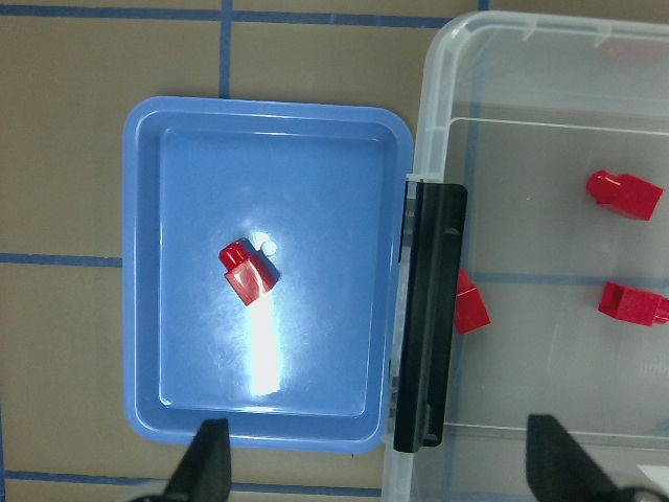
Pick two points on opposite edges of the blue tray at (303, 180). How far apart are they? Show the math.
True span ≈ 32.9 cm
Edge pixels: (250, 445), (270, 103)
Span in pixels = √((270 - 250)² + (445 - 103)²) = 343 px
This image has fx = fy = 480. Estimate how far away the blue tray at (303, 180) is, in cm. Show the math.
Distance = focal length × true span / span in pixels = 480 × 32.9 / 343 = 46.0 cm
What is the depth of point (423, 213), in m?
0.30
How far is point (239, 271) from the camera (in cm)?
45.0
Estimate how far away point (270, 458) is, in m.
0.51
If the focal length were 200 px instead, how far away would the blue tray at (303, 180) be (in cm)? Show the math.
Distance = focal length × true span / span in pixels = 200 × 32.9 / 343 = 19.2 cm
